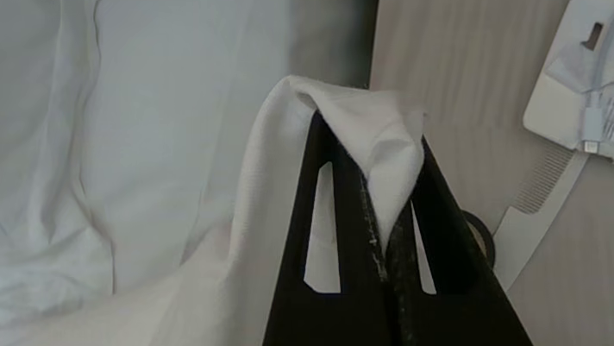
- Where along the depth axis is the nightstand near (462,51), counting from the camera?
- approximately 397 mm
- Depth to the surface at (172,236), please.
- approximately 357 mm
- Need depth of the comb near (532,216) from the camera.
- approximately 363 mm
- the camera and the surface at (170,252) less than 490 mm apart?
- yes
